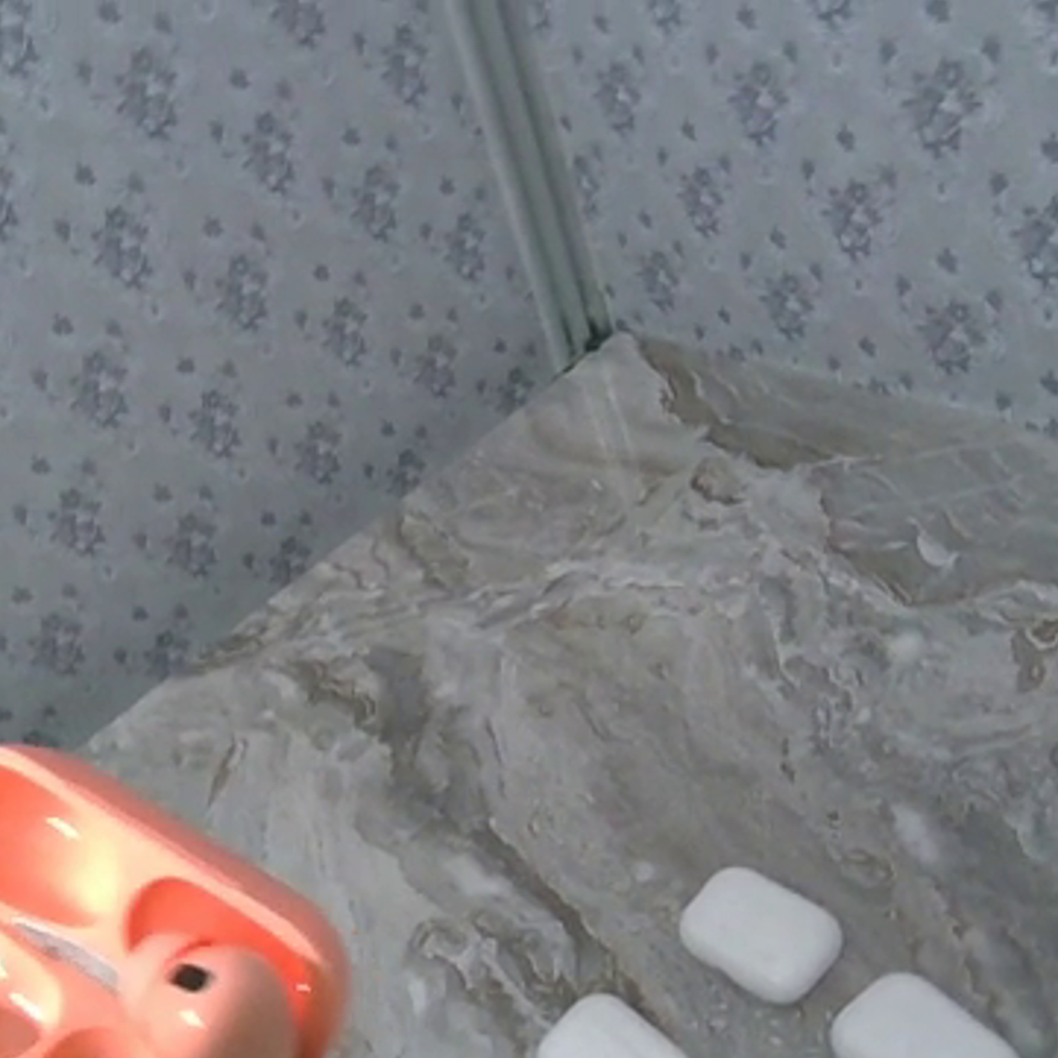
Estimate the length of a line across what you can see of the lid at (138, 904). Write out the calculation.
Physical span ≈ 1.8 cm
Edge pixels: (108, 963), (181, 822)
Apparent span = sqrt((181 - 108)^2 + (963 - 822)^2) = 159 px
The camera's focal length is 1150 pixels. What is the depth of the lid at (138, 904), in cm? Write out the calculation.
Distance = focal length * physical span / apparent span = 1150 * 1.8 / 159 = 13.0 cm
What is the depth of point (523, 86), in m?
0.78
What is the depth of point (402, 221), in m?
0.79
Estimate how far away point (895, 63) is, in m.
0.57
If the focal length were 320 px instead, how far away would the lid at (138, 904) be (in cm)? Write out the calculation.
Distance = focal length * physical span / apparent span = 320 * 1.8 / 159 = 3.6 cm
